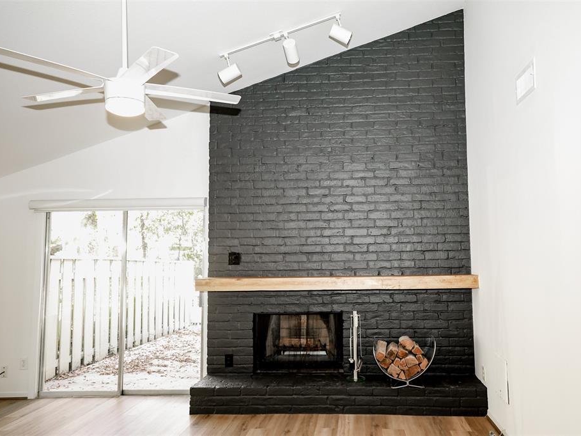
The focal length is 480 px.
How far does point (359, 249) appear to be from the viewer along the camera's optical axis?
14.2 feet

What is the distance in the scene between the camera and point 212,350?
4.35 m

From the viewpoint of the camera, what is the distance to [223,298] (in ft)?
14.4

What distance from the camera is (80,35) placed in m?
2.95

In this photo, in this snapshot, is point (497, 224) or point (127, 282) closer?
point (497, 224)

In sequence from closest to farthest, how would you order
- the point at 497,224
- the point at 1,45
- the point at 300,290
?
the point at 1,45 → the point at 497,224 → the point at 300,290

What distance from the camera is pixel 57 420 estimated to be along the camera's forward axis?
3.88 m

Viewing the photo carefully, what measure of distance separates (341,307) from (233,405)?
1223 millimetres

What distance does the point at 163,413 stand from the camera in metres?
3.95

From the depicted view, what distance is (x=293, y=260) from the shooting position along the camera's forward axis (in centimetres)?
439

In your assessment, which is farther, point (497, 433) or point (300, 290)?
point (300, 290)

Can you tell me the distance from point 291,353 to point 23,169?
3.14m

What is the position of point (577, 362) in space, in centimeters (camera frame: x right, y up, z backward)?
(128, -64, -213)

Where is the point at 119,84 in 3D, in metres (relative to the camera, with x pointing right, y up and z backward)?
(-0.79, 0.62, -2.24)

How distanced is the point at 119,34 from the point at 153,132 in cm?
171

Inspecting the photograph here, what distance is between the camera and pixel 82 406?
426cm

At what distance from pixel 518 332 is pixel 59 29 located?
3.27 m

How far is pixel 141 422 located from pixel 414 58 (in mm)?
3868

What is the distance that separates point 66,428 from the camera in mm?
3679

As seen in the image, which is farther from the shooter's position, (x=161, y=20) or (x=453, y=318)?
(x=453, y=318)

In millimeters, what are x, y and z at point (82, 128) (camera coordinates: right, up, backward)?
(-1837, 792, -4295)

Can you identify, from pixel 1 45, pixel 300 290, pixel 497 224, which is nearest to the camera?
pixel 1 45

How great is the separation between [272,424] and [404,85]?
3.10m
